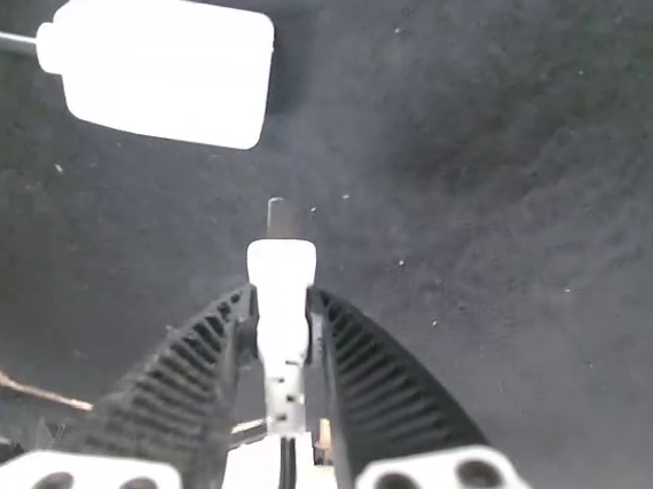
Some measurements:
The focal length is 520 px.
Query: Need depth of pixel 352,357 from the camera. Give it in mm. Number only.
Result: 105
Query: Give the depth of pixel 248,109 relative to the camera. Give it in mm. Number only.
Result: 127
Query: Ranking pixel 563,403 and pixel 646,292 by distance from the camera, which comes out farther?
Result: pixel 563,403
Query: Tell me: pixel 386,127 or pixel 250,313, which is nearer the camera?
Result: pixel 250,313
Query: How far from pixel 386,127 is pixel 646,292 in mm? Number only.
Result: 112
